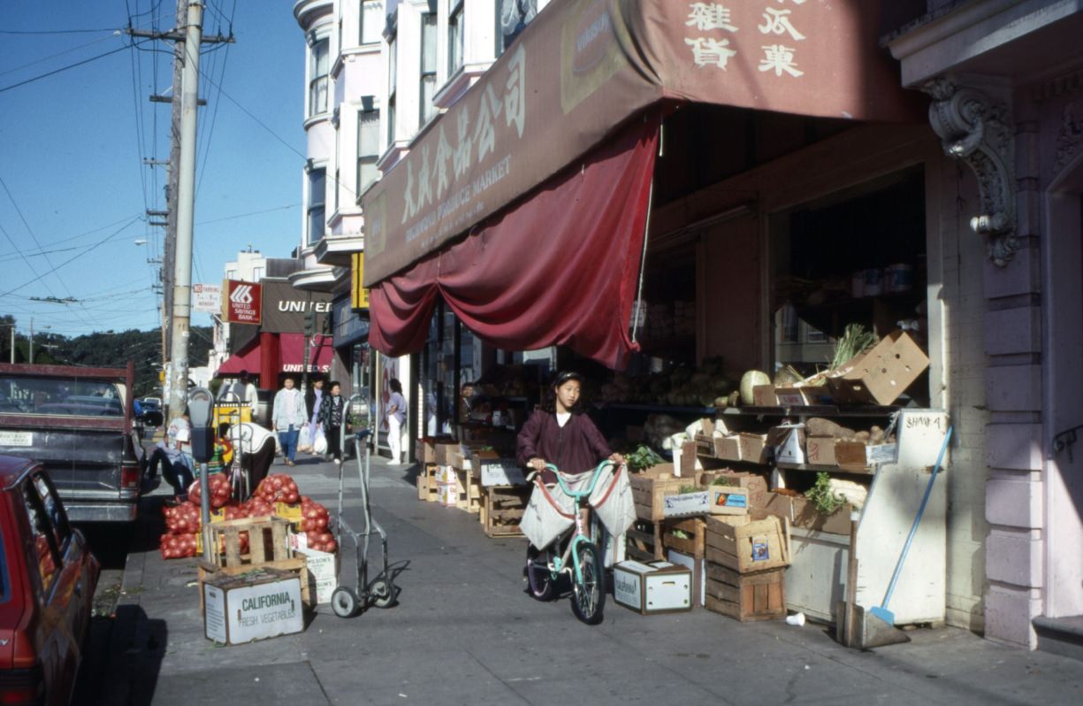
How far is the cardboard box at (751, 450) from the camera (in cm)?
817.2
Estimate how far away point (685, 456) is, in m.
8.977
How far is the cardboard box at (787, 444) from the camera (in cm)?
777.3
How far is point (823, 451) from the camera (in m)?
7.449
